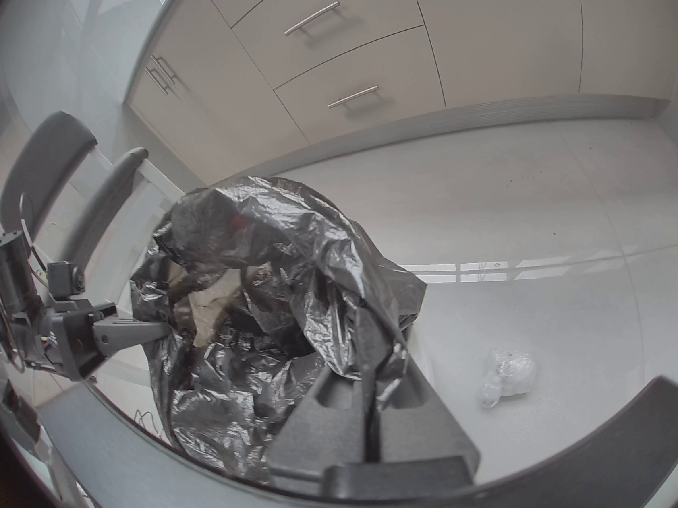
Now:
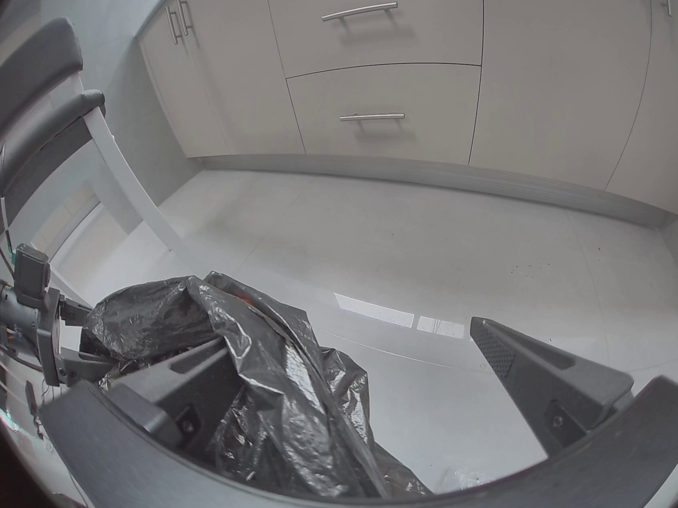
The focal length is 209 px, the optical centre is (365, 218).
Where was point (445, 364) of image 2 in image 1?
[465, 271]
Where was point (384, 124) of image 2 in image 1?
[365, 98]
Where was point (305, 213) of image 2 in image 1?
[326, 193]
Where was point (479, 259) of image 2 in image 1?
[477, 184]
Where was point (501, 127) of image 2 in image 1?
[462, 68]
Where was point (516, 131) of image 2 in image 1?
[476, 67]
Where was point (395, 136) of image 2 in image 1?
[377, 105]
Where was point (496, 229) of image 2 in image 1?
[488, 156]
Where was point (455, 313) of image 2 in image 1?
[464, 231]
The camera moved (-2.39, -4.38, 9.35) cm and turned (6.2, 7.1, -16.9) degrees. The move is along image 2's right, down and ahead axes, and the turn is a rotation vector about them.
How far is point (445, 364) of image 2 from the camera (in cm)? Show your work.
In image 1: (465, 271)
Lens distortion: too large to triangulate
Estimated depth ≈ 26.9 cm
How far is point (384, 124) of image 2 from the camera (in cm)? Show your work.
In image 1: (365, 98)
Lens distortion: too large to triangulate
Estimated depth ≈ 46.6 cm
